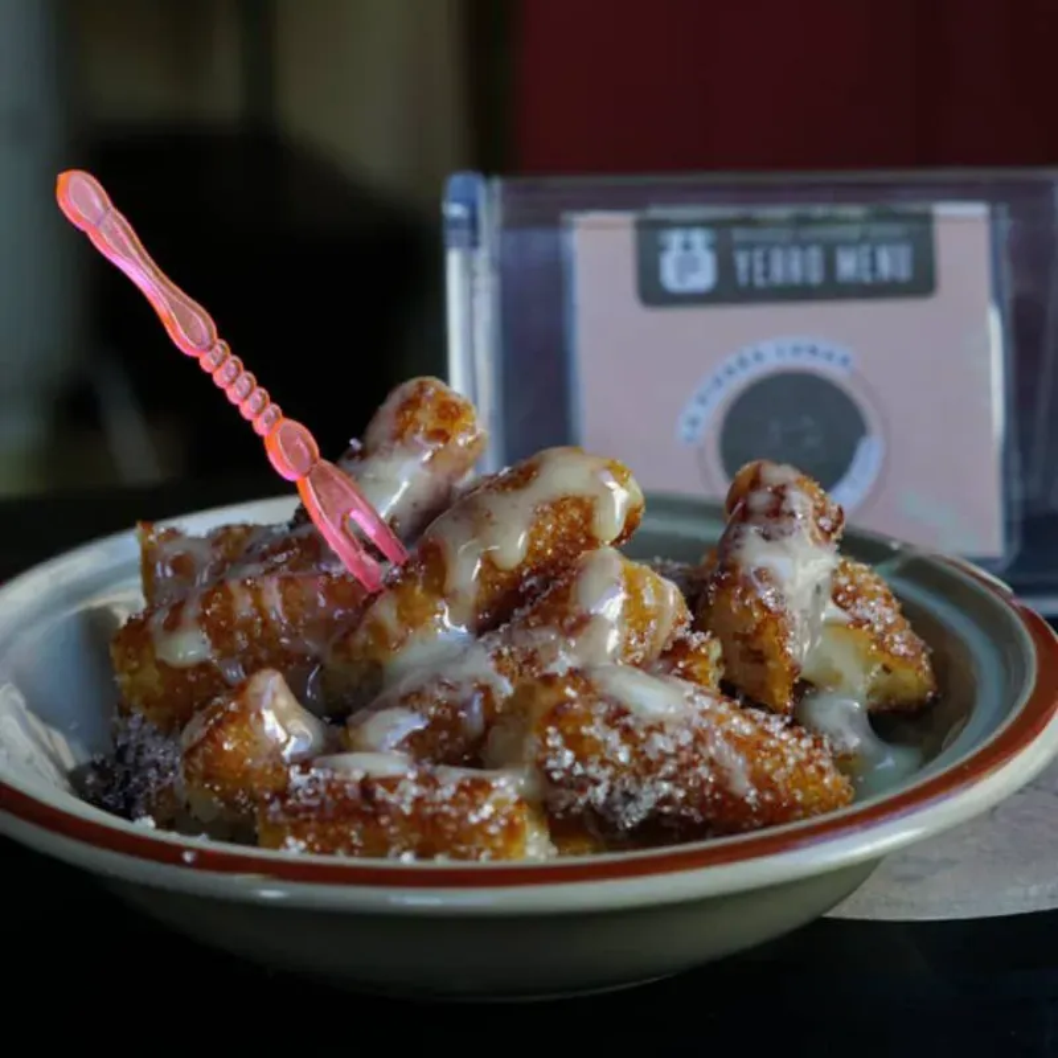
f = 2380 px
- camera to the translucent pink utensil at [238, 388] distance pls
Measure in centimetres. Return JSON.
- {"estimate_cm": 39.8}
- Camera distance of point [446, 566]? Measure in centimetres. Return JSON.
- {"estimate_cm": 40.0}
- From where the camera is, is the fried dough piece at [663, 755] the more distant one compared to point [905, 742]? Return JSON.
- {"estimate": false}
